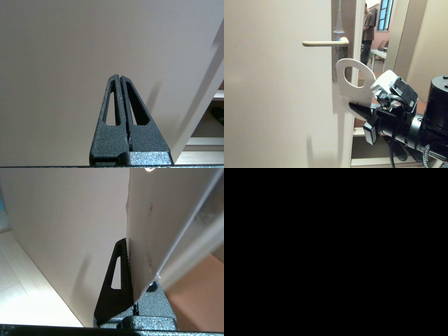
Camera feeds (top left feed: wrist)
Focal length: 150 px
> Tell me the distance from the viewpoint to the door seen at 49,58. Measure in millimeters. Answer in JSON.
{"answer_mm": 418}
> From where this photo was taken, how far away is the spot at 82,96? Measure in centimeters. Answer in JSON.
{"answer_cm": 49.9}
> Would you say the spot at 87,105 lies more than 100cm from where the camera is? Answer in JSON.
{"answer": false}
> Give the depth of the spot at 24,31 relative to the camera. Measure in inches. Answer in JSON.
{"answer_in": 14.7}
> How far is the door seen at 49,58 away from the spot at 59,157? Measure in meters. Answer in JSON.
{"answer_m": 0.493}
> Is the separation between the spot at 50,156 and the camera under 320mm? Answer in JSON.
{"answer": false}
